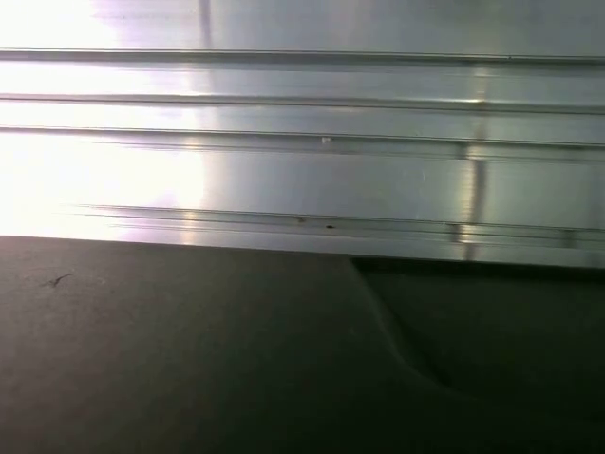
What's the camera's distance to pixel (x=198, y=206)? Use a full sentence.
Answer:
The camera is separated from pixel (x=198, y=206) by 8.4 inches.
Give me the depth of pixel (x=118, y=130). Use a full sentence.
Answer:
The camera depth at pixel (x=118, y=130) is 8.2 inches.
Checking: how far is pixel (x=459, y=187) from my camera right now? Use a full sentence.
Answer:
Looking through the camera, pixel (x=459, y=187) is about 8.0 inches away.
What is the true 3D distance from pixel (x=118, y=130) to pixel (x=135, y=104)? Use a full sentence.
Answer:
Taking depth into account, pixel (x=118, y=130) and pixel (x=135, y=104) are 0.7 inches apart.
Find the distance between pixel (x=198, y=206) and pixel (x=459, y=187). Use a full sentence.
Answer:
The vector from pixel (x=198, y=206) to pixel (x=459, y=187) has a length of 5.7 inches.
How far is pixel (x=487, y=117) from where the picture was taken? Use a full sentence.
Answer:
Looking through the camera, pixel (x=487, y=117) is about 7.6 inches away.
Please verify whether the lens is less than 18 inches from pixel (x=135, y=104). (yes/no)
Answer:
yes
